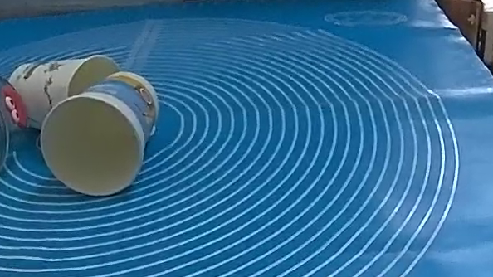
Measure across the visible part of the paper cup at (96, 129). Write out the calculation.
Physical span ≈ 6.7 cm
Edge pixels: (50, 113), (145, 146)
Span in the image = √((145 − 50)² + (146 − 113)²) = 101 px
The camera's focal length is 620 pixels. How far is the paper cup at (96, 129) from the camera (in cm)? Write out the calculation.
Depth = focal length × physical span / span in the image = 620 × 6.7 / 101 = 41.1 cm
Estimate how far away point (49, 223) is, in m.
0.390
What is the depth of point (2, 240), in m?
0.378
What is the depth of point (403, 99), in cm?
49.0
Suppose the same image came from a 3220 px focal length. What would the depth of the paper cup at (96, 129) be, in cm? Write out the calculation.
Depth = focal length × physical span / span in the image = 3220 × 6.7 / 101 = 213.6 cm
